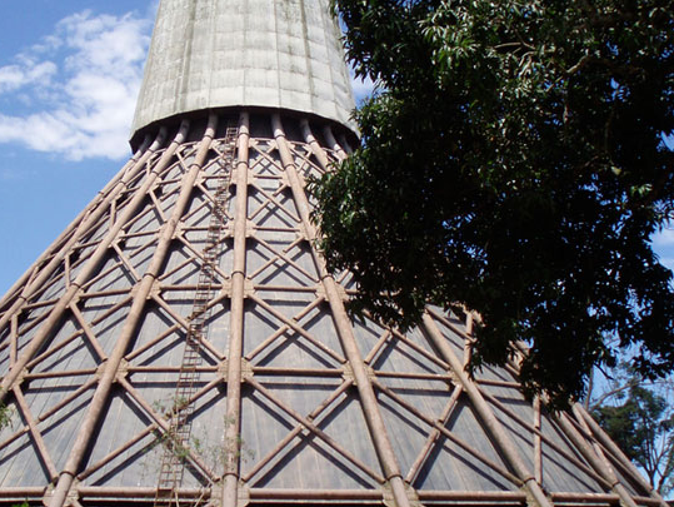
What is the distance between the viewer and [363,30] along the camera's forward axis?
13.5m

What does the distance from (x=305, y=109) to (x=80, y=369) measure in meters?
14.1

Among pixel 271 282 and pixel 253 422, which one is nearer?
pixel 253 422

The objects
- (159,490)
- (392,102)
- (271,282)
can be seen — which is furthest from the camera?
(271,282)

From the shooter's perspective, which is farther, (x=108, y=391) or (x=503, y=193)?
(x=108, y=391)

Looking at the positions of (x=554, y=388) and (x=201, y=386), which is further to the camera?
(x=201, y=386)

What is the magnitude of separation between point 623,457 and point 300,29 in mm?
19719

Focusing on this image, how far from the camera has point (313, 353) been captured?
22912 mm

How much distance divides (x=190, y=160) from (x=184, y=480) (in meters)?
14.5

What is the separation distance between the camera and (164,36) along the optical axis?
33.9 meters

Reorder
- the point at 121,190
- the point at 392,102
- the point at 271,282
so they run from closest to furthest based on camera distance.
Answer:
the point at 392,102 < the point at 271,282 < the point at 121,190

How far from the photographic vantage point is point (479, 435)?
22303mm

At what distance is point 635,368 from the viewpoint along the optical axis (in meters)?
14.1

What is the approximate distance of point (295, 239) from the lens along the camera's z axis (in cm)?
2660

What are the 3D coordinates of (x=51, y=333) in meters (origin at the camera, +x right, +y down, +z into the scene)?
(-8.39, 2.35, 24.16)

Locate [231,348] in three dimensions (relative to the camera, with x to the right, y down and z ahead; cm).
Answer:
(-274, 248, 2175)

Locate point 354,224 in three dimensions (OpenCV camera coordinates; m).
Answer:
(0.27, -0.45, 13.45)

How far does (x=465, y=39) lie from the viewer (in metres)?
11.0

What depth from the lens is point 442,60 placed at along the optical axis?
10956 millimetres

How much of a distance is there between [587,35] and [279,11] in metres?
24.2

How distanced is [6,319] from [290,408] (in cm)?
1073

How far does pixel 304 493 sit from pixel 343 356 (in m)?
5.01

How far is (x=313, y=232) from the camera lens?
2688 cm
